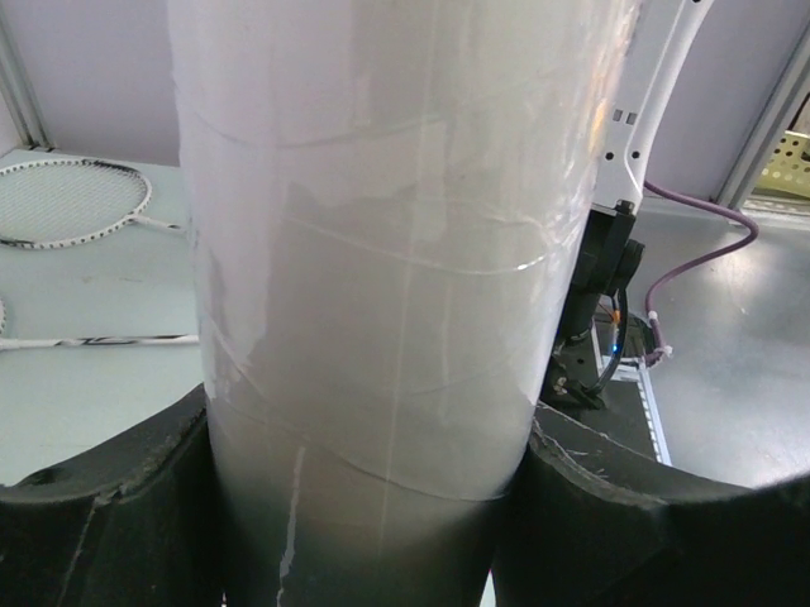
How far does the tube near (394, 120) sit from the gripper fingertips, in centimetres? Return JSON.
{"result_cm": 10.3}
